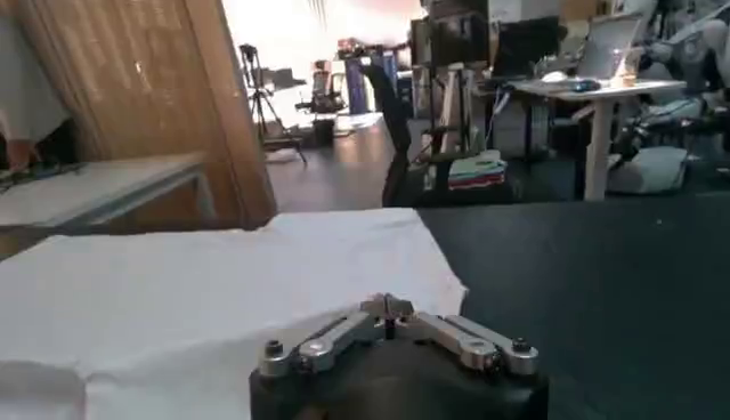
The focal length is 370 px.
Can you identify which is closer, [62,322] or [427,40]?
[62,322]

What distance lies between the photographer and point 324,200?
3123mm

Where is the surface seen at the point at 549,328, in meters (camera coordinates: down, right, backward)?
(0.081, 0.131, -0.267)

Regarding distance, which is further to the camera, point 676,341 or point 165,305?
point 165,305

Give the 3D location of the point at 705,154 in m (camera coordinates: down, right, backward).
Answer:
(-0.398, 2.229, -2.426)

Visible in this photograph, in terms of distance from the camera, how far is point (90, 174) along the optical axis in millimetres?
1112

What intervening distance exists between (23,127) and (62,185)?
62.5 cm

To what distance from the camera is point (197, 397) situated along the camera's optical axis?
0.798 feet

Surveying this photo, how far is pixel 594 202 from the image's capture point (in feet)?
1.477

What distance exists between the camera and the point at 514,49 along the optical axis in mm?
3365

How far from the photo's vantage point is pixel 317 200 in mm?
3142

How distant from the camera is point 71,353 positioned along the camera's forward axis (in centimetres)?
30.4

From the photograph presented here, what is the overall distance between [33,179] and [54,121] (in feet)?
1.465

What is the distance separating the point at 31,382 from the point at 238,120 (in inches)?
46.78

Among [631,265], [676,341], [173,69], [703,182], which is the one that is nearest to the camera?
[676,341]

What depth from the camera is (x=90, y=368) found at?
10.60 inches

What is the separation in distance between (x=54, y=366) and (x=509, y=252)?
0.395 metres
